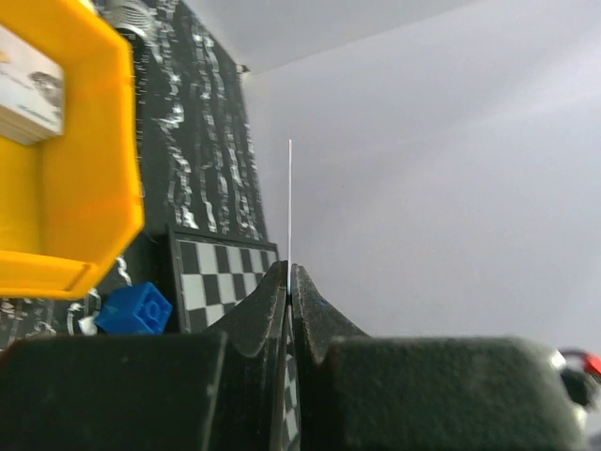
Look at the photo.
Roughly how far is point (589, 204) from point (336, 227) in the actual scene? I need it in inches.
15.9 in.
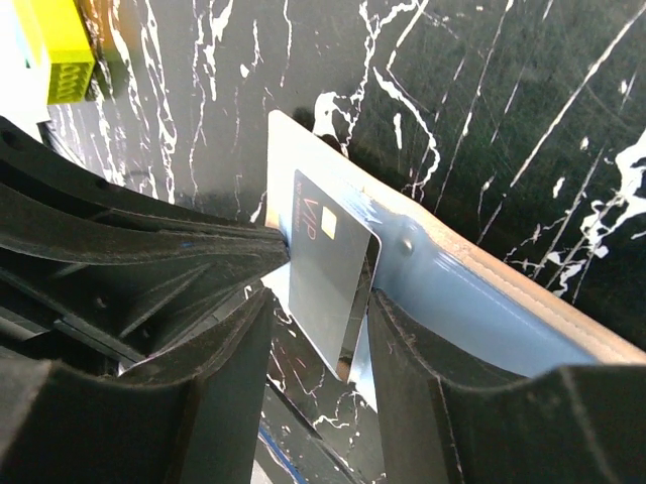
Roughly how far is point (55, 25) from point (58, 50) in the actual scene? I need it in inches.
0.8 in.
